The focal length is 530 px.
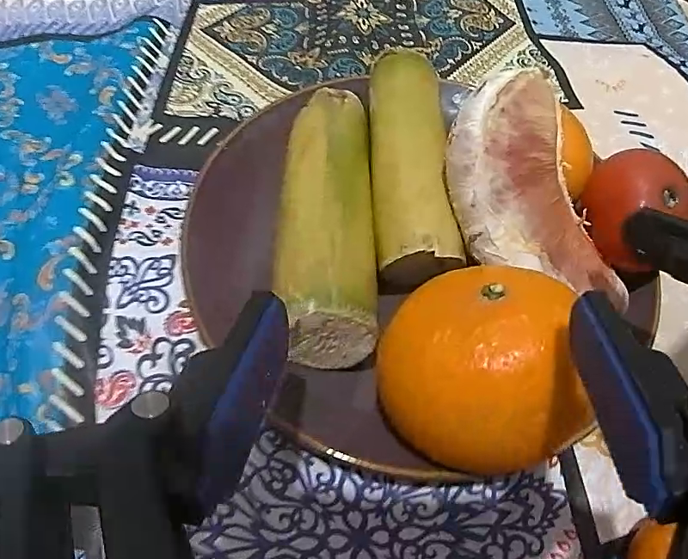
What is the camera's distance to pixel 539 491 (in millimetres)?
168

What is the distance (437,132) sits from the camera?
203 millimetres

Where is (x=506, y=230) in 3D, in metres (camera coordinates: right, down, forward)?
(0.056, -0.016, 0.175)

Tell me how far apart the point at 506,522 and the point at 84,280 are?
17.8 centimetres

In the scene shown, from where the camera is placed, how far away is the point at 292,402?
0.560 feet

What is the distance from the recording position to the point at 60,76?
0.271m

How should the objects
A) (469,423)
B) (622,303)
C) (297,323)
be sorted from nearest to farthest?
1. (469,423)
2. (297,323)
3. (622,303)

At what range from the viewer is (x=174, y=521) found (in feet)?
0.207

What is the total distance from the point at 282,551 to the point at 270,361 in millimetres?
92

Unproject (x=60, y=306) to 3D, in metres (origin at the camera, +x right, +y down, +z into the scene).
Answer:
(-0.111, 0.016, 0.187)

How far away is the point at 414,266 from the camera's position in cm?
18.6

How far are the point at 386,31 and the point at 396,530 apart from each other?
0.277m

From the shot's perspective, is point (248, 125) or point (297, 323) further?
point (248, 125)

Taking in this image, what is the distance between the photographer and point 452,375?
0.134m

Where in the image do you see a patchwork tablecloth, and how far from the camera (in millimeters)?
(1, 161), 230 millimeters

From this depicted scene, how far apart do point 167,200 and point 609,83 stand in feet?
0.865

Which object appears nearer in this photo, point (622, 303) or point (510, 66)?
point (622, 303)

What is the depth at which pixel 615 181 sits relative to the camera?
0.588ft
